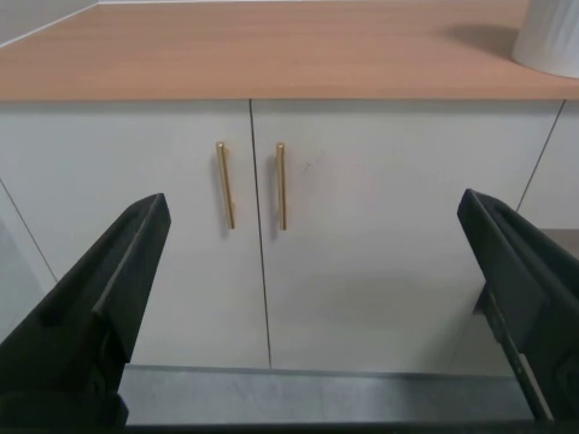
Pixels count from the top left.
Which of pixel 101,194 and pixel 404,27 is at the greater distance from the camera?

Pixel 404,27.

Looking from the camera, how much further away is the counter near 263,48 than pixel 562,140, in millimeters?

Around 89 millimeters.

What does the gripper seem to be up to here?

It is facing the closed cabinet, perhaps about to open a door, though the photo doesn't make the task certain.

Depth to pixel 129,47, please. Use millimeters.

Around 604 millimeters.

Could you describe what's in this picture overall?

A pair of pale, closed cabinet doors with slim gold-coloured vertical handles sits beneath a brownish-orange countertop. Part of a whitish object rests on the counter at the upper right. Two dark gripper fingers reach in from the left and right edges.

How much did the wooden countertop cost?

The photo can't tell us that.

